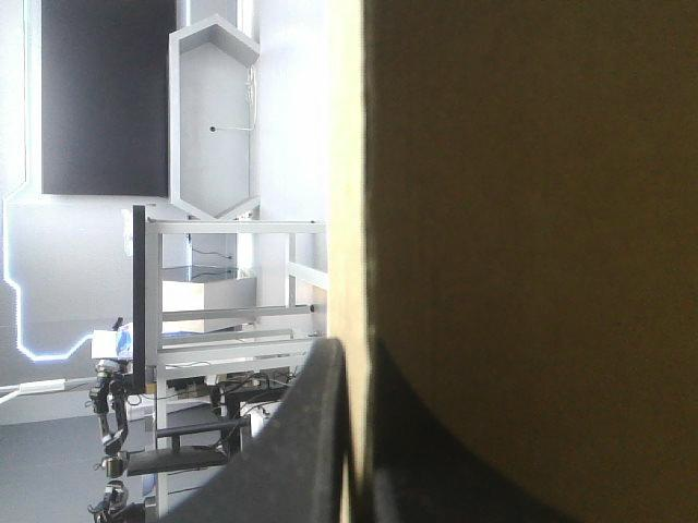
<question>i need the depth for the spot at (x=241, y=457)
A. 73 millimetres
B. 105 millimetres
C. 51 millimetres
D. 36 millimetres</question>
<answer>A.</answer>
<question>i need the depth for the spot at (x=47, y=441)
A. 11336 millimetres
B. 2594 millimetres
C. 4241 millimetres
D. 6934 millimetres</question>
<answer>C.</answer>
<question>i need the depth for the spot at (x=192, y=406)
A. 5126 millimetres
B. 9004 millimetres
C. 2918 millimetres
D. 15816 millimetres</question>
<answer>C.</answer>
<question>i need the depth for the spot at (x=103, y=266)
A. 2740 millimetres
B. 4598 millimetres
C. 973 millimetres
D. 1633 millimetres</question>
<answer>B.</answer>
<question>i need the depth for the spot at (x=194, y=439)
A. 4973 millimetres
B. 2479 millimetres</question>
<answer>B.</answer>
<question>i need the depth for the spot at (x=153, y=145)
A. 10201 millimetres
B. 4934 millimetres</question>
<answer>B.</answer>
